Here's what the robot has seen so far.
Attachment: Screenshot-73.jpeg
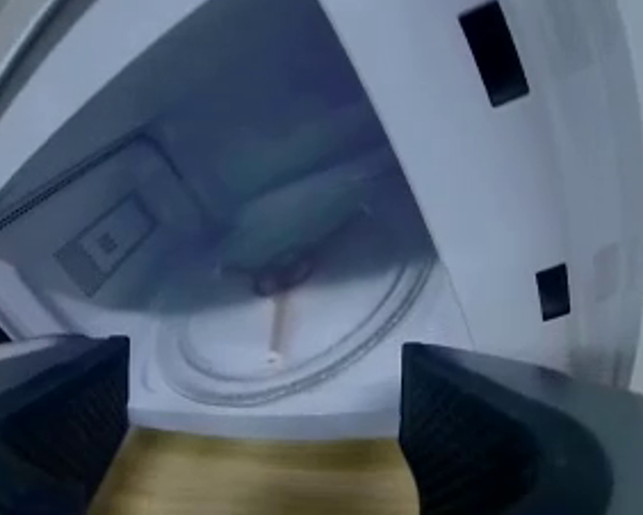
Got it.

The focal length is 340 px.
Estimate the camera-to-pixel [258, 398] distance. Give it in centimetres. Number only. 20.0
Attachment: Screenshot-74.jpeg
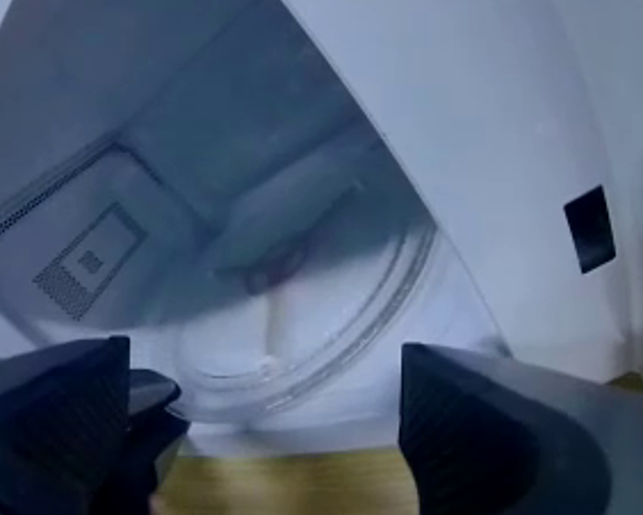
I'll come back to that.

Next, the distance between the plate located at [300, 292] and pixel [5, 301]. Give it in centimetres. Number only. 22.3
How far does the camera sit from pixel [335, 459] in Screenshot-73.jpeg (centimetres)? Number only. 19.6
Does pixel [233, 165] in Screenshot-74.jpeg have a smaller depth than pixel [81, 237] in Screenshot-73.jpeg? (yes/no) No.
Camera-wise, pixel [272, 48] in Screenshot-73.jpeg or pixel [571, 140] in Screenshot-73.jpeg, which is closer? pixel [571, 140] in Screenshot-73.jpeg
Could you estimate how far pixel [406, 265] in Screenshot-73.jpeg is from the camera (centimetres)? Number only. 23.3
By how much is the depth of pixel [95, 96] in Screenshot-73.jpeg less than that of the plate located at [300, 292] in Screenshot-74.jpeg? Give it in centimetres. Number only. 14.0
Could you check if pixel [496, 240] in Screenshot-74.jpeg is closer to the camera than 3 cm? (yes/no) No.
